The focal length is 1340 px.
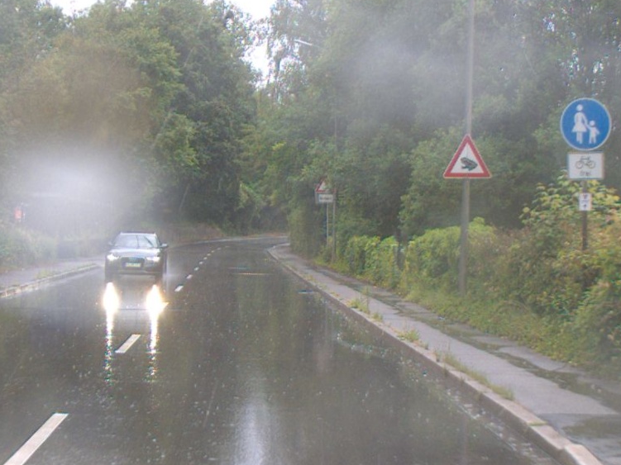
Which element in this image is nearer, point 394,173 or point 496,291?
point 496,291

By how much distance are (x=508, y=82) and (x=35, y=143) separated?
1896 centimetres

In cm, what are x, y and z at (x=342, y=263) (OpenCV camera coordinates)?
(120, 110, 5054)

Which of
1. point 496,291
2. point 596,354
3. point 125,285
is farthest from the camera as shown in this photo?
point 125,285

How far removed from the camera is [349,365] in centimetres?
5023

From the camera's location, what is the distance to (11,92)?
1923 inches

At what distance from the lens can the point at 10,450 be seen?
9.44 m

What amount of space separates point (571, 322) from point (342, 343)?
36.2m

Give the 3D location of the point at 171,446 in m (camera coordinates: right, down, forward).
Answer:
(-1.01, 1.49, 9.72)

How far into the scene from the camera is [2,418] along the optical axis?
40.3 m

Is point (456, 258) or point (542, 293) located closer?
point (542, 293)

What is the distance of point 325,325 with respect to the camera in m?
53.5

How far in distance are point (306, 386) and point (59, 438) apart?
36.6m

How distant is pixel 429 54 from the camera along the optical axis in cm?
4759

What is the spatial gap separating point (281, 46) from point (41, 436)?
60.7m

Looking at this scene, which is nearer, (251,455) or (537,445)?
(251,455)

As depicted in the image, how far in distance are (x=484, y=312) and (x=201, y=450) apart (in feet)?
41.8

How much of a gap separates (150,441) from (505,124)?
32.1 m

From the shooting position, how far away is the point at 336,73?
49489 mm

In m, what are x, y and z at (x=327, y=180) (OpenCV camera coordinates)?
(0.67, -1.99, 53.34)

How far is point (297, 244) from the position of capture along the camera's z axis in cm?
7947

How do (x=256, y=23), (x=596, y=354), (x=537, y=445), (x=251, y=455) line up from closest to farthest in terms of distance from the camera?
(x=251, y=455)
(x=537, y=445)
(x=596, y=354)
(x=256, y=23)

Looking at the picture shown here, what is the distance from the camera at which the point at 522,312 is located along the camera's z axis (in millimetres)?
19363
